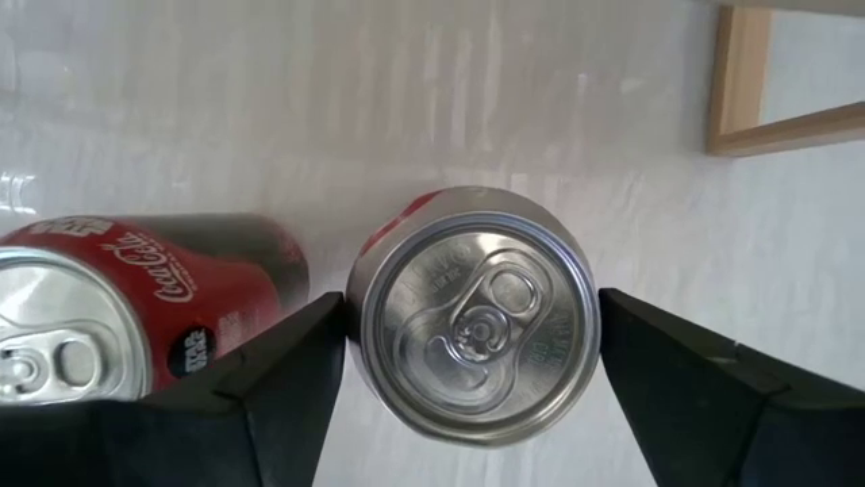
how far left right up down to get on the red cola can at pixel (x=129, y=305)
Answer in millimetres. No need to be exact. Write numbers in words.
Left by seventy-four millimetres and up by eleven millimetres.

how much distance between gripper fingers and the silver-topped can at pixel (x=473, y=318)
Answer in millimetres. No need to be exact. Write numbers in words.
Thirteen millimetres.

